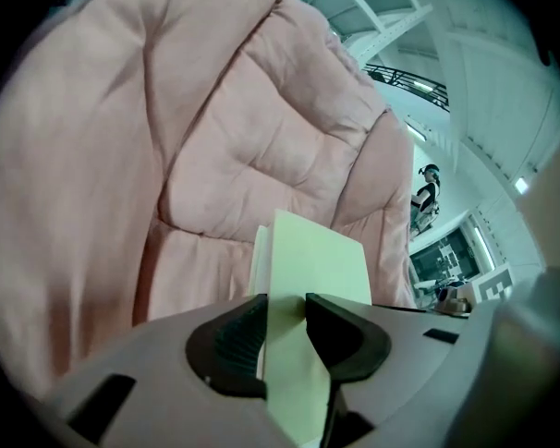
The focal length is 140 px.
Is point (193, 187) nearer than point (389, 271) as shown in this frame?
Yes

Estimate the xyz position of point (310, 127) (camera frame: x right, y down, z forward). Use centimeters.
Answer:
(6.1, -20.0, 25.3)

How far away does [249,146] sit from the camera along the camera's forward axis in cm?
21.0

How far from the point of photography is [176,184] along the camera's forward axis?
16.4cm

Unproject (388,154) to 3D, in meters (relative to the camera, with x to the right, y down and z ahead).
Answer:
(0.277, -0.181, 0.280)

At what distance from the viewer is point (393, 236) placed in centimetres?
26.2

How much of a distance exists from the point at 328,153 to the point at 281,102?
14.3 centimetres

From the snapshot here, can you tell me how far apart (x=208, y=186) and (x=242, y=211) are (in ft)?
0.236

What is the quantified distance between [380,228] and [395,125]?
30.8 cm

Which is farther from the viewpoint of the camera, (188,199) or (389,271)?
(389,271)

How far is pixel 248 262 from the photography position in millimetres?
252

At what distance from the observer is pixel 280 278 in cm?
10.4

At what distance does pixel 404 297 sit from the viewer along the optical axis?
8.05 inches

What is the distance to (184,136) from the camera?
0.152 meters

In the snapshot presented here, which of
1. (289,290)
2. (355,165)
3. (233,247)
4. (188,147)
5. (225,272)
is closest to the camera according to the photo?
(289,290)

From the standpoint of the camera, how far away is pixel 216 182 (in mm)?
198

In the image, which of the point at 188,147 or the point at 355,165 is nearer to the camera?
the point at 188,147

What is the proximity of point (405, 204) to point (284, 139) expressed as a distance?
325 mm

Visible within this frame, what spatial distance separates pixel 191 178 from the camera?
0.175m

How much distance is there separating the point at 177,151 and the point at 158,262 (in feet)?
0.488

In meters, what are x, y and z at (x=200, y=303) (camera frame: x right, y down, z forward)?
(-0.115, 0.114, 0.171)

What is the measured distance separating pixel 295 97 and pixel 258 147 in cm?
12.1

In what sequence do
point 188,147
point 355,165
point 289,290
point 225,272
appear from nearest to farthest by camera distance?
point 289,290, point 188,147, point 225,272, point 355,165
